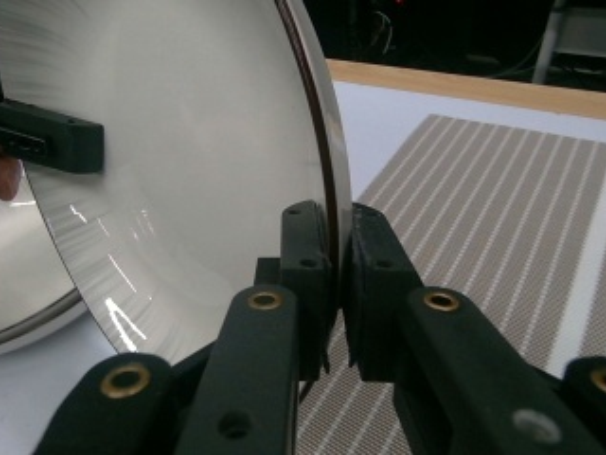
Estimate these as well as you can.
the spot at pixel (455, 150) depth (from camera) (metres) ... 0.35
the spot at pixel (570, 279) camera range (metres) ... 0.24
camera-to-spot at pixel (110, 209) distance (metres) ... 0.18
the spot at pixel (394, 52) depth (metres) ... 1.86
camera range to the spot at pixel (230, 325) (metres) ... 0.06
